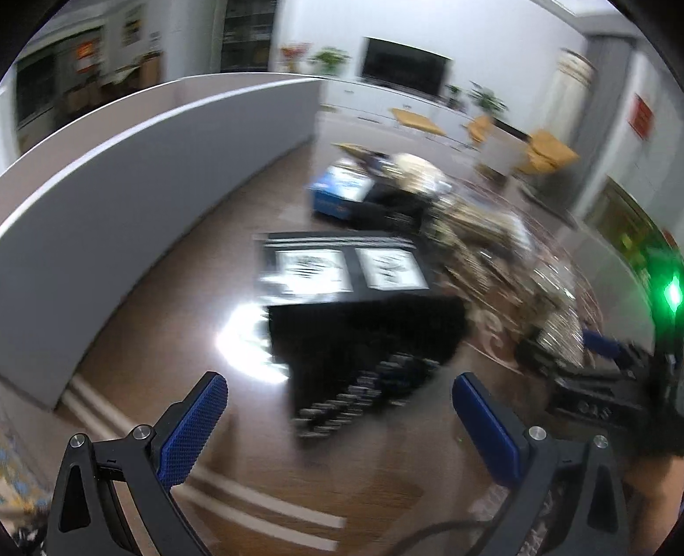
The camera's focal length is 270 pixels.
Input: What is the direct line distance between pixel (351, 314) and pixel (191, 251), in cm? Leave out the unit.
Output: 13.6
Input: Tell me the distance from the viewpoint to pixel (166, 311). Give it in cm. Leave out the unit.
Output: 14.8
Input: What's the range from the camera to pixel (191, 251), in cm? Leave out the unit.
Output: 18.5
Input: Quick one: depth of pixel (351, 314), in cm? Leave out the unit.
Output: 13.4
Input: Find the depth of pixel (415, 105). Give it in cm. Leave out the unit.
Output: 245.2
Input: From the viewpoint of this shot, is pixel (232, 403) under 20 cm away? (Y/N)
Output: Y
